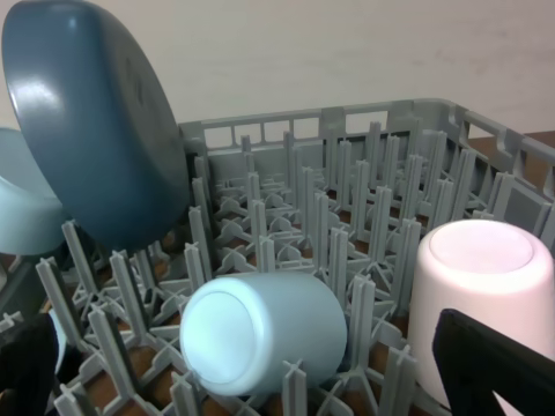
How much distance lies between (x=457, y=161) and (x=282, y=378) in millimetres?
378

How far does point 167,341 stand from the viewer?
0.966 ft

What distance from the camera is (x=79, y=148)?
203mm

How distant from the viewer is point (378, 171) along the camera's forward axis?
505 millimetres

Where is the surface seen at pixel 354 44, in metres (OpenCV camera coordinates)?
(0.112, -0.240, 0.560)

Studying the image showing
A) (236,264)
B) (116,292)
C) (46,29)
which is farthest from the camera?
(236,264)

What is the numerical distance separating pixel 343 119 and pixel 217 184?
18.9 centimetres

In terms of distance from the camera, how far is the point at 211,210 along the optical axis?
441 millimetres

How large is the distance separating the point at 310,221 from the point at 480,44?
0.428 m

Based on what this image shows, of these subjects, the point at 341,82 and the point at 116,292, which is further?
the point at 341,82

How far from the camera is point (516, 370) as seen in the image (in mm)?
72

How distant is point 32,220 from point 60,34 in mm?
143

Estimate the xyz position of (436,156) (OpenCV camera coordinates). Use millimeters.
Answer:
(180, -59, 445)

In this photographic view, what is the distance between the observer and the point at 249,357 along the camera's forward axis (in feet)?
0.577

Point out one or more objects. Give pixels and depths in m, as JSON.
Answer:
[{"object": "blue cup", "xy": [265, 329], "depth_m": 0.181}, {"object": "pink cup", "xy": [479, 295], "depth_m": 0.177}]

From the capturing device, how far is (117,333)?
0.223 meters

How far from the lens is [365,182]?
0.378 metres

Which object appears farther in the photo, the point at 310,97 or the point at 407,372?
the point at 310,97
